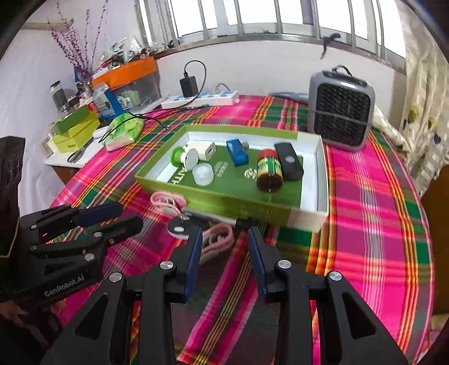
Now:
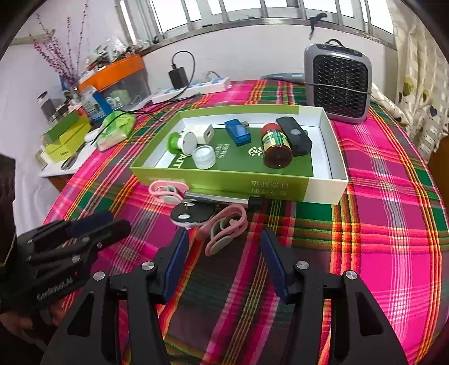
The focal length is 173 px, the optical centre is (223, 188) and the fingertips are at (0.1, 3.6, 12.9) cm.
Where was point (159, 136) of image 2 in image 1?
[164, 147]
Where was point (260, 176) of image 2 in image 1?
[249, 202]
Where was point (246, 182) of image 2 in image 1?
[236, 205]
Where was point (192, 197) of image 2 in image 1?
[188, 212]
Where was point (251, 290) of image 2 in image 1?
[229, 298]
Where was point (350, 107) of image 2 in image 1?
[348, 137]
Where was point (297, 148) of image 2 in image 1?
[289, 176]
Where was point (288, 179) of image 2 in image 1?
[273, 207]
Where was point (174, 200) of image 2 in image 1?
[172, 212]
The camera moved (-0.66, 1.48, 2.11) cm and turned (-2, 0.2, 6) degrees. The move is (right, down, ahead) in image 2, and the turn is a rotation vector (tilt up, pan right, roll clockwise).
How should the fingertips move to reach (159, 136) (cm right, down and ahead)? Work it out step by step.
In image 1: (164, 147)
Lens distortion: too large to triangulate
Depth by eye ≈ 24.1 cm
Right of the camera ≈ -9.7 cm
Down from the camera ≈ -7.9 cm
Offset = (right, down, depth) - fingertips = (-9.7, -7.9, 24.1) - (0.1, 3.6, 12.9) = (-9.8, -11.5, 11.2) cm
Between the fingers? no
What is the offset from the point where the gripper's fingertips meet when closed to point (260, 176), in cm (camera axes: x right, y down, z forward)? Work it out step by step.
In image 1: (249, 202)
Lens distortion: small
Without the rotation = (249, 202) rotated by (2, -0.2, -6) degrees = (249, 193)
Parallax in y = 193 - 176 = 17 px
Pixels from centre = 193 - 188 = 5 px
Depth = (focal length * move down - pixels from centre * move ahead) / parallax = (173 * 1.48 - 5 * 2.11) / 17 = (256.04 - 10.55) / 17 = 245.49 / 17 = 14.4 cm
Right of the camera = (x - centre x) * depth / focal length = (260 - 223) * 14.4 / 173 = 3.1 cm
Down from the camera = (y - centre y) * depth / focal length = (176 - 188) * 14.4 / 173 = -1.0 cm
Offset = (right, down, depth) - fingertips = (3.1, -1.0, 14.4) - (0.1, 3.6, 12.9) = (3.0, -4.6, 1.5) cm
Between the fingers? no
